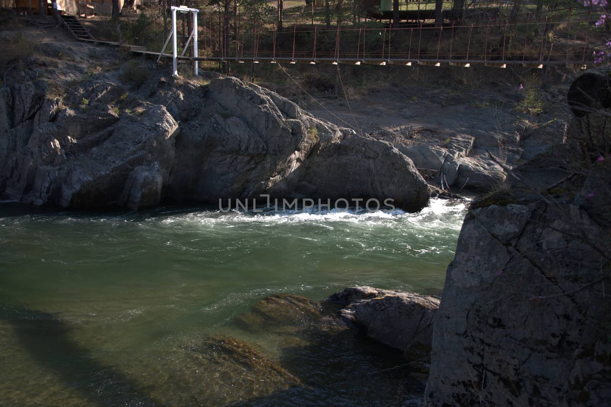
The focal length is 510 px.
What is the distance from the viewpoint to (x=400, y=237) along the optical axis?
13.6m

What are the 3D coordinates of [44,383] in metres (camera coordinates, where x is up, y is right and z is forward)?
(-2.35, -3.41, 6.67)

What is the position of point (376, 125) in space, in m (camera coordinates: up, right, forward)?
(3.24, 2.96, 21.23)

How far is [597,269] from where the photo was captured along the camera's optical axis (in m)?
4.52

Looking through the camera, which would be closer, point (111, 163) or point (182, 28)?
point (111, 163)

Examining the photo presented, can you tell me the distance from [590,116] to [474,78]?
22926 mm

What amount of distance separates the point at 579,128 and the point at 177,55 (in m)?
16.9

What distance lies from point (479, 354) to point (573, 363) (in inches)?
34.2

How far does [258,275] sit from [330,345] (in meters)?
3.17

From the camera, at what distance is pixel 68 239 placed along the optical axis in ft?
39.9

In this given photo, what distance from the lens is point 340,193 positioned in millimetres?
16781

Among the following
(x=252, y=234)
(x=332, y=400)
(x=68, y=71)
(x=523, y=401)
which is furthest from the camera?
(x=68, y=71)

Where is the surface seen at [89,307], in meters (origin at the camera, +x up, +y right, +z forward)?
(-1.80, -3.72, 8.81)

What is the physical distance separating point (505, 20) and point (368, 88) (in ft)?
22.7

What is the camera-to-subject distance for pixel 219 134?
15852mm

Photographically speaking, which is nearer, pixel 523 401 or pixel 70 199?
pixel 523 401

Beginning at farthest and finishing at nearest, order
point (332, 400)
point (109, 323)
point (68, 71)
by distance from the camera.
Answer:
point (68, 71), point (109, 323), point (332, 400)

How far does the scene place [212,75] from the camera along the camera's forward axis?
61.6 ft

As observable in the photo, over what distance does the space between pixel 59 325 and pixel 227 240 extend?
16.7 feet

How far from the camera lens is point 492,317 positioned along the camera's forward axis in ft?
16.8

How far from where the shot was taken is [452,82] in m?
26.4

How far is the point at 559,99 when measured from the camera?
19.1 ft

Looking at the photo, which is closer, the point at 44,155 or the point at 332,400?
the point at 332,400
